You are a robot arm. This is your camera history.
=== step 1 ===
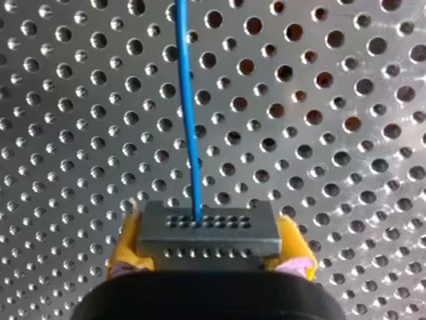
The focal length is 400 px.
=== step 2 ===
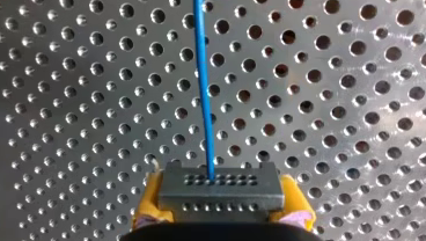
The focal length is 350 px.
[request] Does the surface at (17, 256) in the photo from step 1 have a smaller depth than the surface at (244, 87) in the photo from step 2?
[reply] no
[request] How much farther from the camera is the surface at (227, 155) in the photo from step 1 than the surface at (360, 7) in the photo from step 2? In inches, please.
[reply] 1.4 inches
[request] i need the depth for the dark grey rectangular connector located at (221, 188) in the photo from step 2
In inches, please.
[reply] approx. 4.6 inches
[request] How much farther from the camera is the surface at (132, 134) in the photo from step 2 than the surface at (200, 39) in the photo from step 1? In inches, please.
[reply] 1.7 inches
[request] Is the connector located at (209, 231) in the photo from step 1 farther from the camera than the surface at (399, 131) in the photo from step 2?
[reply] no
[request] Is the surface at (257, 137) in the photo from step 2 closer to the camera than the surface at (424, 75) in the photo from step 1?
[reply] no
